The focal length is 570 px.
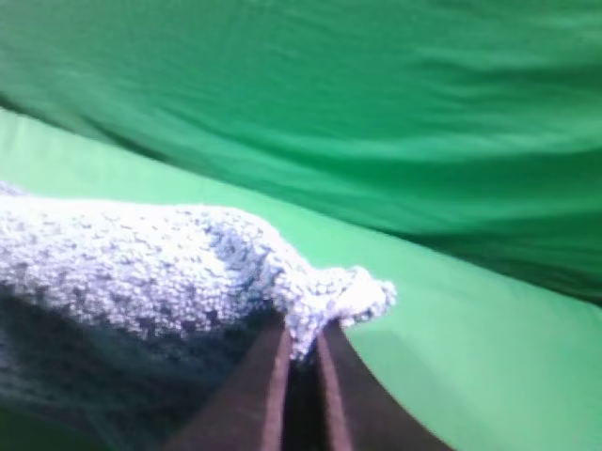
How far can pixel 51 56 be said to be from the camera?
591 millimetres

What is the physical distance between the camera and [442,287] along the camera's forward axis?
56.3 centimetres

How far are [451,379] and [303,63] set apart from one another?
0.309 metres

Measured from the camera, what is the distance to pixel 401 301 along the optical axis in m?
0.548

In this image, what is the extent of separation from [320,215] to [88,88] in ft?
0.925

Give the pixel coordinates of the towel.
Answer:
(169, 263)

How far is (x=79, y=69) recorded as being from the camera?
0.595 metres

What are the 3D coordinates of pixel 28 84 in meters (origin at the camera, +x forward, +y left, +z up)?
(0.633, 0.287, 0.173)

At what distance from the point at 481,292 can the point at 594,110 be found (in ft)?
0.658

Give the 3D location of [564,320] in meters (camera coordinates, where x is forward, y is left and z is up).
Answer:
(0.565, -0.269, -0.078)

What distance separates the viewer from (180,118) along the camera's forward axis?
60.9 centimetres

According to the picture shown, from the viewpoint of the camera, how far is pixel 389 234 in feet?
2.060

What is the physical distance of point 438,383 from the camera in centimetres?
50.9

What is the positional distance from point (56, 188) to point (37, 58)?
5.63 inches

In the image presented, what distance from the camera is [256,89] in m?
0.541
